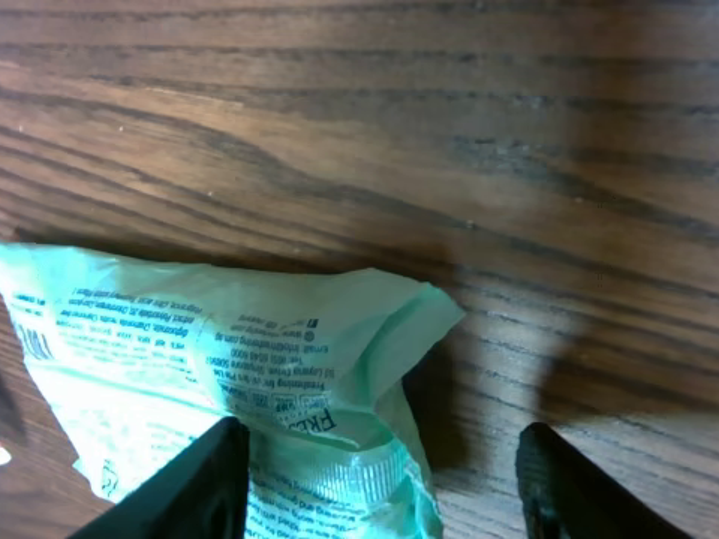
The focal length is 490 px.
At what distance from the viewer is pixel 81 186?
0.126 m

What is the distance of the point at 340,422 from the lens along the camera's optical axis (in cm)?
8.0

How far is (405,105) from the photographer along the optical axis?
0.279 feet

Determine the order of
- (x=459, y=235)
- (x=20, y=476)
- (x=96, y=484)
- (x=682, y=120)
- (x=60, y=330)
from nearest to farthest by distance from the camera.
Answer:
(x=682, y=120), (x=459, y=235), (x=60, y=330), (x=96, y=484), (x=20, y=476)

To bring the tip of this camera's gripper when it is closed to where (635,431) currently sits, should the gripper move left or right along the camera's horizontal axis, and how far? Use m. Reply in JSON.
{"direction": "right", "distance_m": 0.046}

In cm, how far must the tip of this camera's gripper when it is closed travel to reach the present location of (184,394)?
4.4

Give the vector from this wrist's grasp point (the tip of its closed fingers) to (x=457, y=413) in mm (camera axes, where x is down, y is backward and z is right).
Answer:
(-2, -12, 14)

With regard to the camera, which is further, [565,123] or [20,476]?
[20,476]

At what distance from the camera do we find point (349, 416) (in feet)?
0.261

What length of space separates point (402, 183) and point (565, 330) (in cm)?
4.1

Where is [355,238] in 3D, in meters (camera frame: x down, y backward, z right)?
(-0.006, -0.100, -0.001)

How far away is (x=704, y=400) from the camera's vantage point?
0.272 feet

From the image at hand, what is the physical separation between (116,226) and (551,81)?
0.107m

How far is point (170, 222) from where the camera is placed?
119 millimetres

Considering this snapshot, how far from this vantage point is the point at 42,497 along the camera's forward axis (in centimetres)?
20.9

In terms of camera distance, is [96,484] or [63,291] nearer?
[63,291]

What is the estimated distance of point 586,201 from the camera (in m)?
0.078

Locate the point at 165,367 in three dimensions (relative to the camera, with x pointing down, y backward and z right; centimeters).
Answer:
(1.9, -9.7, -3.7)

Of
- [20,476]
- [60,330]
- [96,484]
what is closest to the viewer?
[60,330]

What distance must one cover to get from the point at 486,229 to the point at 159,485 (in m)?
0.066

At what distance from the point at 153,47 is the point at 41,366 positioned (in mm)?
84

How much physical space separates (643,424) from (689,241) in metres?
0.038

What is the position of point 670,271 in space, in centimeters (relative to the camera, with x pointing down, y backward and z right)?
(0.0, -7.7, 5.2)

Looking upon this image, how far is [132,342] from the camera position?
9.9 cm

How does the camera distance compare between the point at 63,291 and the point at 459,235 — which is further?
the point at 63,291

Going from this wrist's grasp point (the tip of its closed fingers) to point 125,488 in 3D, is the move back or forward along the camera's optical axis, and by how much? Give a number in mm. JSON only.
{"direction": "forward", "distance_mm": 42}

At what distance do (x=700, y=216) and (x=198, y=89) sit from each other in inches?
3.76
